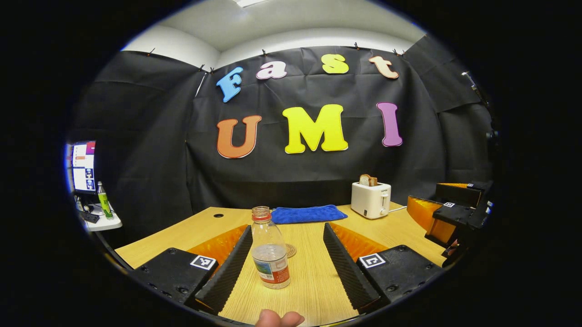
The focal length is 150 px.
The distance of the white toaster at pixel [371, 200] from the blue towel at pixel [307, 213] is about 0.276m.
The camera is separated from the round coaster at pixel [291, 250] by 0.348m.
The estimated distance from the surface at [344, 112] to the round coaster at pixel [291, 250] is 0.761m.
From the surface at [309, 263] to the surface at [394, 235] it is 0.299m.
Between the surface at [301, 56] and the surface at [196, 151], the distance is 1.055m.
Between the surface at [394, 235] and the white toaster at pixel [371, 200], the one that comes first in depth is the surface at [394, 235].
